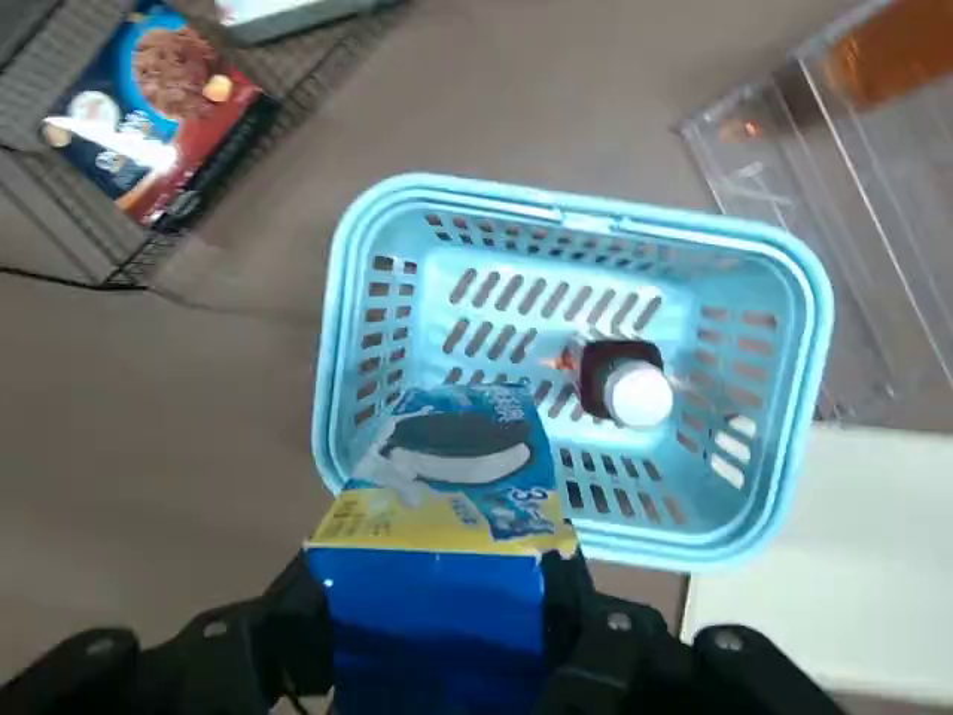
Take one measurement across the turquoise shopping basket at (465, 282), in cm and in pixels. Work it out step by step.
True span ≈ 31.9 cm
Edges: (322, 335), (812, 412)
Span in pixels = sqrt((812 - 322)^2 + (412 - 335)^2) = 496 px
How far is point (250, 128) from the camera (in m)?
0.501
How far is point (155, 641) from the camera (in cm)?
61.0
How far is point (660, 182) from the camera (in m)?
0.525
